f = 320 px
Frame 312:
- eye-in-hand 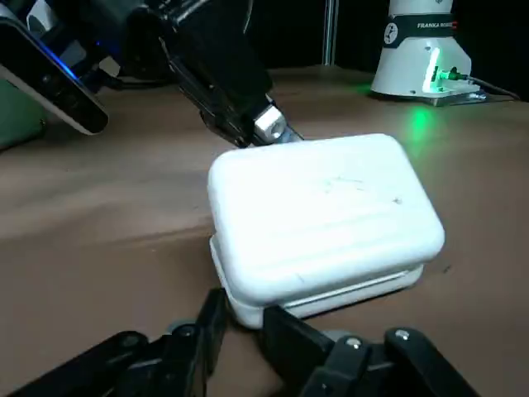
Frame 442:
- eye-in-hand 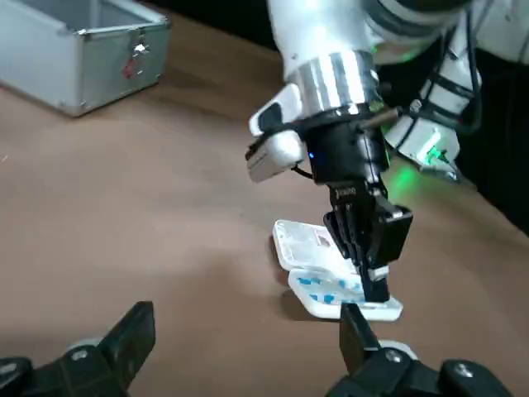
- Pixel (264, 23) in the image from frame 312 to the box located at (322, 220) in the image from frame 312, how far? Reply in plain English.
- The real-world distance between pixel (264, 23) in the image from frame 312 and the box located at (322, 220) in the image from frame 312 is approximately 1192 millimeters.
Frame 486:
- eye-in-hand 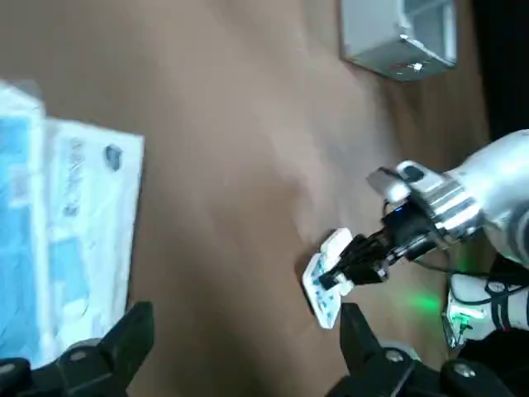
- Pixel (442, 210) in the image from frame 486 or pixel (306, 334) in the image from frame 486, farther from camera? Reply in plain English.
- When pixel (442, 210) in the image from frame 486 and pixel (306, 334) in the image from frame 486 are compared by camera distance, the farther is pixel (306, 334) in the image from frame 486.
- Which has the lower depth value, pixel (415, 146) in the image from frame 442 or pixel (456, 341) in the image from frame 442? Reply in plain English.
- Out of pixel (415, 146) in the image from frame 442 and pixel (456, 341) in the image from frame 442, closest to the camera is pixel (456, 341) in the image from frame 442.
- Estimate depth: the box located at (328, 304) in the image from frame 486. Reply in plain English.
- The box located at (328, 304) in the image from frame 486 appears at a camera distance of 542 millimeters.
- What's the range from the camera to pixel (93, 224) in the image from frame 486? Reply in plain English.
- The scene depth at pixel (93, 224) in the image from frame 486 is 309 millimeters.
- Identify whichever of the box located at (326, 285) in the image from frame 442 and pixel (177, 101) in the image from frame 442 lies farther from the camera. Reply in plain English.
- When the box located at (326, 285) in the image from frame 442 and pixel (177, 101) in the image from frame 442 are compared by camera distance, the farther is pixel (177, 101) in the image from frame 442.
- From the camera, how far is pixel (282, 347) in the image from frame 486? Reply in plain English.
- Pixel (282, 347) in the image from frame 486 lies at roughly 494 millimeters from the camera.
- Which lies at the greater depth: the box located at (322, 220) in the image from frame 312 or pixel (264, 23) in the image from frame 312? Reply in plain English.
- Given the box located at (322, 220) in the image from frame 312 and pixel (264, 23) in the image from frame 312, the farther one from the lens is pixel (264, 23) in the image from frame 312.
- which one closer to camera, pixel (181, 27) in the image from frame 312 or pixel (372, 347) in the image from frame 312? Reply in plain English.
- Checking pixel (181, 27) in the image from frame 312 against pixel (372, 347) in the image from frame 312, the one with less depth is pixel (372, 347) in the image from frame 312.
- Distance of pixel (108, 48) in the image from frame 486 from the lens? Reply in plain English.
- Measured from the camera, pixel (108, 48) in the image from frame 486 is 333 millimeters away.
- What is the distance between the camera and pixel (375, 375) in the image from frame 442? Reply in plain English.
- The distance between the camera and pixel (375, 375) in the image from frame 442 comes out to 86 millimeters.
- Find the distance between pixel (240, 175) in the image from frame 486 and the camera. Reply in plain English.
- The depth of pixel (240, 175) in the image from frame 486 is 445 millimeters.
